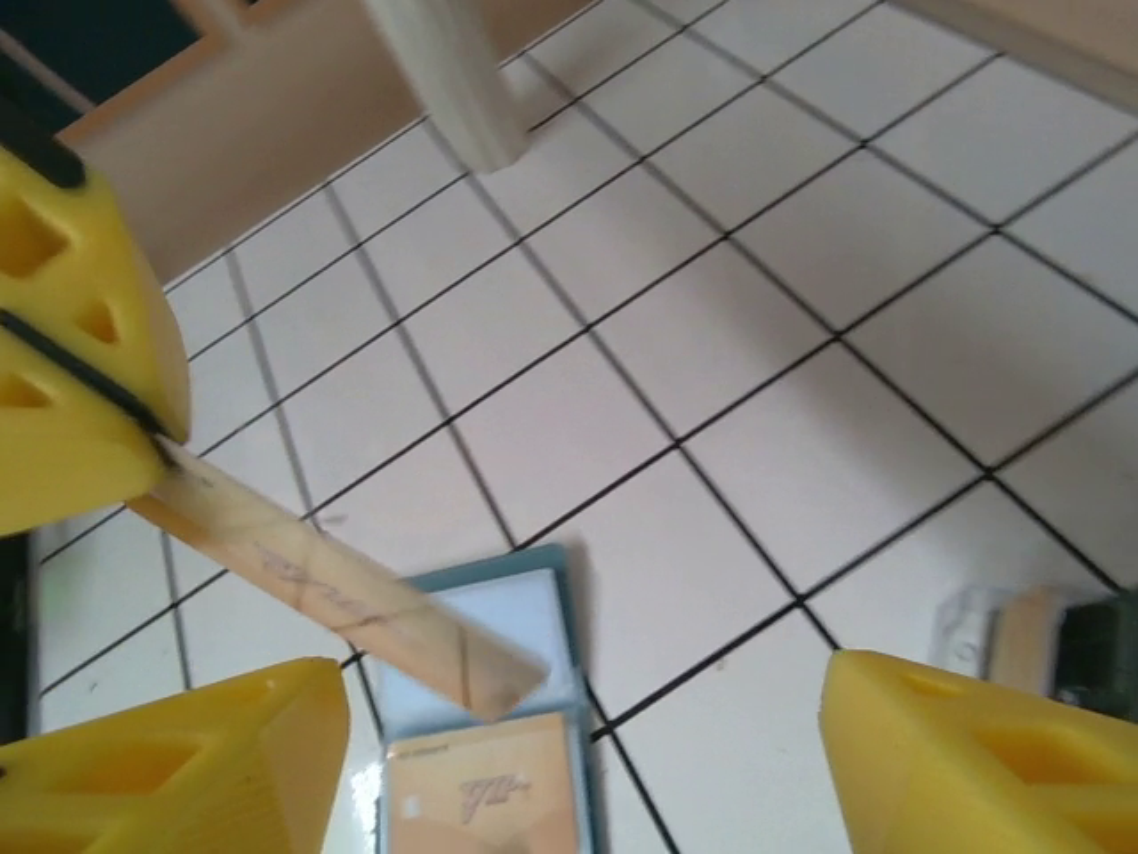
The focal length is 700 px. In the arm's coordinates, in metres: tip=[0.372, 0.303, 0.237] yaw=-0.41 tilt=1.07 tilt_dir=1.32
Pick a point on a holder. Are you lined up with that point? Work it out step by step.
Holder: pixel (534, 596)
Spot straight below the gripper: (749, 823)
Error right in the picture ≈ -0.083 m
Error up in the picture ≈ 0.095 m
Picture right, in the arm's axes = (cos(yaw), sin(yaw)) = (cos(-0.41), sin(-0.41)) = (0.917, -0.399)
Picture up, in the arm's axes = (-sin(yaw), cos(yaw)) = (0.399, 0.917)
Move = error right × picture right + error up × picture up = -0.083 × (0.917, -0.399) + 0.095 × (0.399, 0.917) = (-0.038, 0.120) m
New position = tip + move = (0.372, 0.303) + (-0.038, 0.120) = (0.334, 0.423) m
Distance to move = √((-0.038)² + 0.120²) = 0.126 m
Lined up (within 0.02 m)? 0.126 ≥ 0.02, so no
